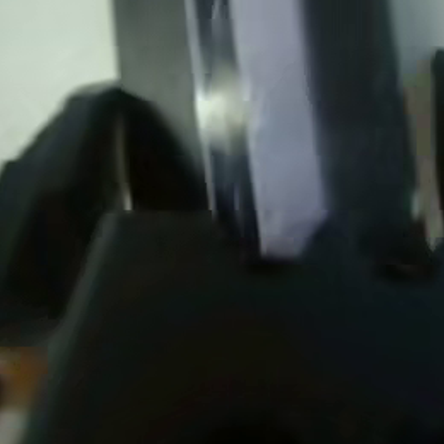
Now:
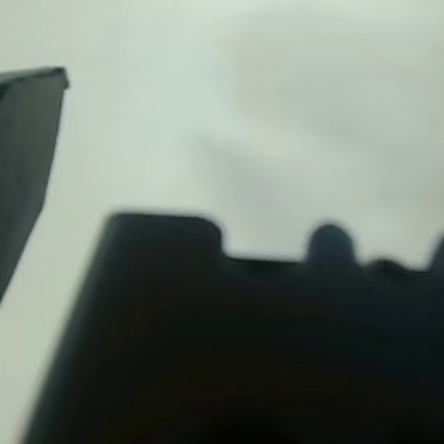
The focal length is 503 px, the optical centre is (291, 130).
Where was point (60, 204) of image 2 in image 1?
out of view
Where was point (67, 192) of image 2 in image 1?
out of view
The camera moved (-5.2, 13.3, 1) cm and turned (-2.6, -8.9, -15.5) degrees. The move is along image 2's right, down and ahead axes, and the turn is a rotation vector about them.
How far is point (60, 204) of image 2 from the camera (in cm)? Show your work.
Same point in image 1: out of view, so can't triangulate
Depth ≈ 17.0 cm
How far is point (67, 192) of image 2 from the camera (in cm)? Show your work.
Same point in image 1: out of view, so can't triangulate
Depth ≈ 16.9 cm
